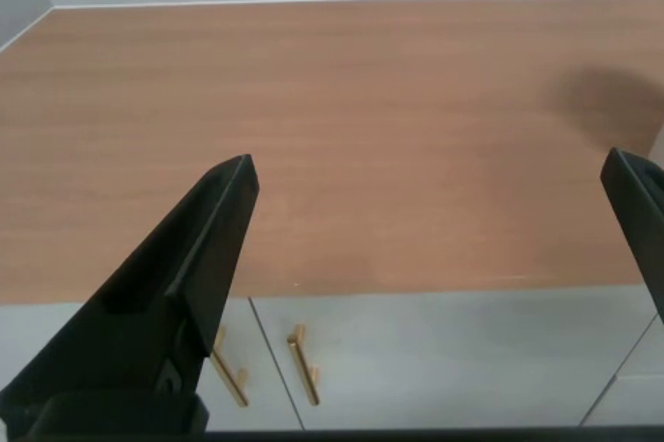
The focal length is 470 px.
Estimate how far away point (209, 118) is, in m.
0.543
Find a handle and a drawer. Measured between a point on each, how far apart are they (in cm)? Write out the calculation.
Handle: pixel (307, 370), depth ≈ 47.4 cm
Drawer: pixel (442, 360), depth ≈ 49.9 cm
Gap in the image plane ≈ 14.1 cm
Depth gap = 49.9 − 47.4 = 2.5 cm
Straight-line distance = √(gap in the image plane² + depth gap²) = √(14.1² + 2.5²) = 14.3 cm
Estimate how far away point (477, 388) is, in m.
0.567
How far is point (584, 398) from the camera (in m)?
0.619
